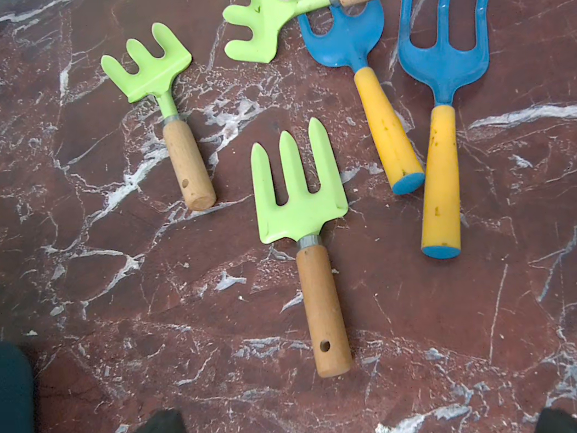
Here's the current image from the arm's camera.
Query: How much distance separates the camera from the point at (373, 207)?
Result: 27.5 cm
Query: distance from camera to the point at (523, 26)?
Result: 27.0 cm
Query: Depth reading at the point at (187, 4)?
Result: 42.1 cm
